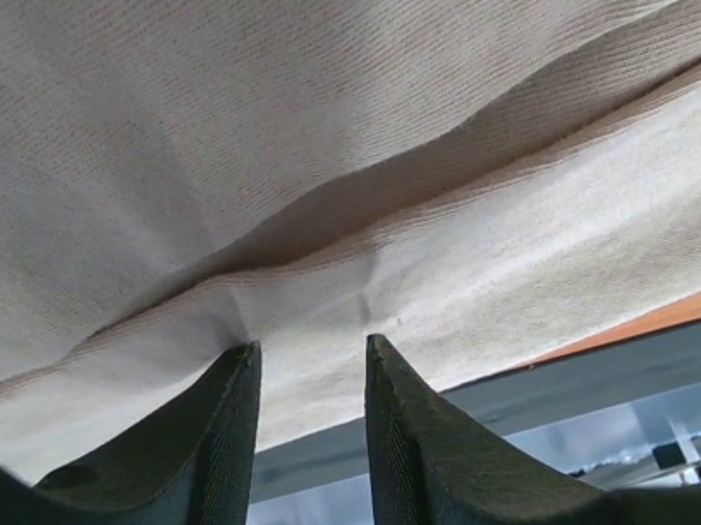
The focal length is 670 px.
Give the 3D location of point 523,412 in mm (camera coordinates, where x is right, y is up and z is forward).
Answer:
(80, -70, 317)

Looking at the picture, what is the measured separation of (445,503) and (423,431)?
29 mm

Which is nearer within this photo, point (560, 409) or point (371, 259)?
point (371, 259)

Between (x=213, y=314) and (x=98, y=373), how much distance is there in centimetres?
3.0

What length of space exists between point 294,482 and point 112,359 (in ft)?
0.721

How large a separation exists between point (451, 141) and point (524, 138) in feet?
0.039

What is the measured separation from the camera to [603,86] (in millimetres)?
94

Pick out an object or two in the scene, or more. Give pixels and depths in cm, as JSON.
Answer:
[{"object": "beige cloth", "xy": [270, 98], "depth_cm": 7.6}]

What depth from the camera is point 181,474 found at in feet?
0.238

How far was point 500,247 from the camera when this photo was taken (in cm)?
12.7

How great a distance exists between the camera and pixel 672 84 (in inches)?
3.80

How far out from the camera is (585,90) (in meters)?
0.094

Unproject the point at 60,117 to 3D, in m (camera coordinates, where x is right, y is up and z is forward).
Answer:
(-0.031, 0.016, 0.070)

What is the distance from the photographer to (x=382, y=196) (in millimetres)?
105

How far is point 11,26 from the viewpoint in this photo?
59 millimetres

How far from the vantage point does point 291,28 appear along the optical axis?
0.068 m

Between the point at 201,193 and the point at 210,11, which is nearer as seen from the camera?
the point at 210,11

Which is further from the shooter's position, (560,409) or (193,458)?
(560,409)
